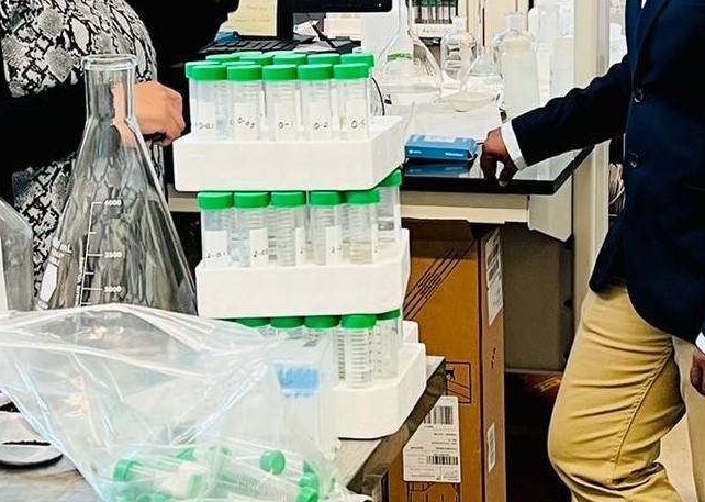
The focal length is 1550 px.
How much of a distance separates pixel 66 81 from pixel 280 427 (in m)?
0.93

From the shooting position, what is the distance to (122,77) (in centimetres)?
171

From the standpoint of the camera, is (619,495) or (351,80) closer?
(351,80)

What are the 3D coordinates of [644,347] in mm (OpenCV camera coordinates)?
(451, 149, 2421)

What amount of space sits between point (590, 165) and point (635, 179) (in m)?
0.72

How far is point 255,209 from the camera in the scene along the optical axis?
62.2 inches

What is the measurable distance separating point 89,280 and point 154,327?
0.19 metres

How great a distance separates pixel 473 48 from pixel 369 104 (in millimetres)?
2244

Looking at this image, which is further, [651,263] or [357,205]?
[651,263]

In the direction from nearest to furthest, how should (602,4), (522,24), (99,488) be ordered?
(99,488) < (602,4) < (522,24)

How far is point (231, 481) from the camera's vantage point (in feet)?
4.55

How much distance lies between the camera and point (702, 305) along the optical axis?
226 centimetres

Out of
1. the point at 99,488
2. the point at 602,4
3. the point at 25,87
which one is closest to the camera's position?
the point at 99,488

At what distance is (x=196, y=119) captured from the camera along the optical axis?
1602 mm

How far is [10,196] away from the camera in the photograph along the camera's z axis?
7.08ft

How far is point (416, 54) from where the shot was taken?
3.75 meters

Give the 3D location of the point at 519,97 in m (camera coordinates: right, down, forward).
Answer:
(0.36, -0.33, 3.31)

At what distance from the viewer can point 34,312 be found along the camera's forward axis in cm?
164

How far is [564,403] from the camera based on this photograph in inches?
98.5

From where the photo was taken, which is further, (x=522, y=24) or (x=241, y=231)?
(x=522, y=24)

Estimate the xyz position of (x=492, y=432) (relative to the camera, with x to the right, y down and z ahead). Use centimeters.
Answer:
(26, 33, 288)

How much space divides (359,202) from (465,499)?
1.33 metres

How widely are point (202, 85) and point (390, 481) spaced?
139 cm
